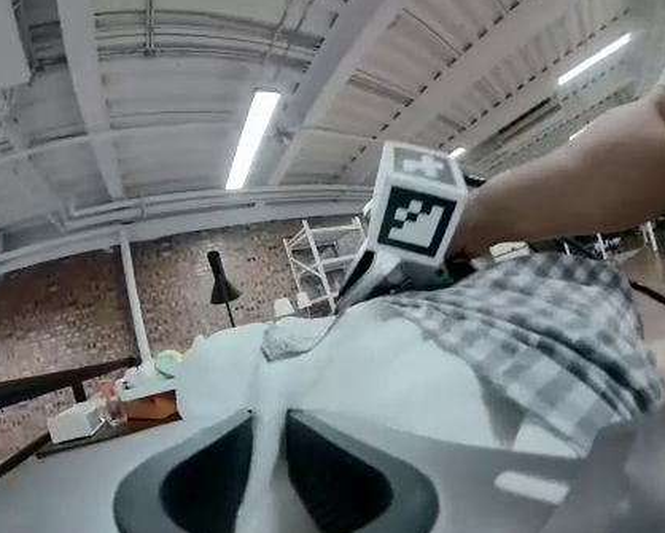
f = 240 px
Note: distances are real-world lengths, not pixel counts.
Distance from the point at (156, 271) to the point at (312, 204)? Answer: 2.58 meters
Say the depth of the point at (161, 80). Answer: 1.37 meters
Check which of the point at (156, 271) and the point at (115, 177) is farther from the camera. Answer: The point at (156, 271)
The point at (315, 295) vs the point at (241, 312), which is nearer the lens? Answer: The point at (241, 312)
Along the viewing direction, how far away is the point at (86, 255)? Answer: 1.91 meters
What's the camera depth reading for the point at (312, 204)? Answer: 3.95 meters
